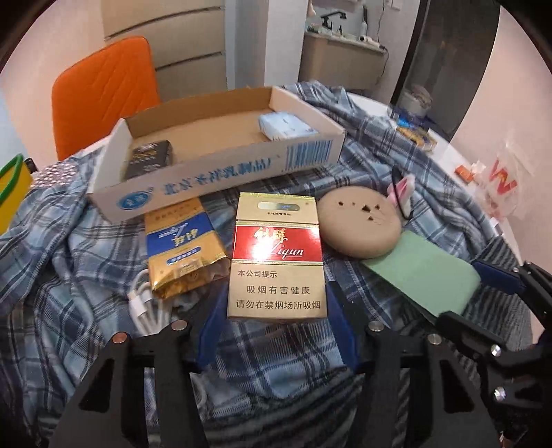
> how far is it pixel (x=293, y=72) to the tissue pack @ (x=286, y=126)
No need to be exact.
Measured in 3D, the distance from pixel (x=293, y=72) to the tissue pack @ (x=286, y=126) is 1159 mm.
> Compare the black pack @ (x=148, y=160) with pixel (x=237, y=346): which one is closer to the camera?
Looking at the black pack @ (x=148, y=160) and pixel (x=237, y=346), the camera sits closer to pixel (x=237, y=346).
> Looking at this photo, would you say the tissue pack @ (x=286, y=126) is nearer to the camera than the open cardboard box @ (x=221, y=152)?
No.
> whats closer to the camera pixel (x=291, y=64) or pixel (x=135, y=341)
Out of pixel (x=291, y=64) and pixel (x=135, y=341), closest to the camera is pixel (x=135, y=341).
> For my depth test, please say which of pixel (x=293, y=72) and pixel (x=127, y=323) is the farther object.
In terms of distance to the camera, between pixel (x=293, y=72) and pixel (x=127, y=323) the larger belongs to pixel (x=293, y=72).
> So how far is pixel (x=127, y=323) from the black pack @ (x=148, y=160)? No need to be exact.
The black pack @ (x=148, y=160) lies at a distance from pixel (x=127, y=323) of about 150 mm.
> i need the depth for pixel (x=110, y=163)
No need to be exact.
The camera is separated from pixel (x=110, y=163) by 166 mm.
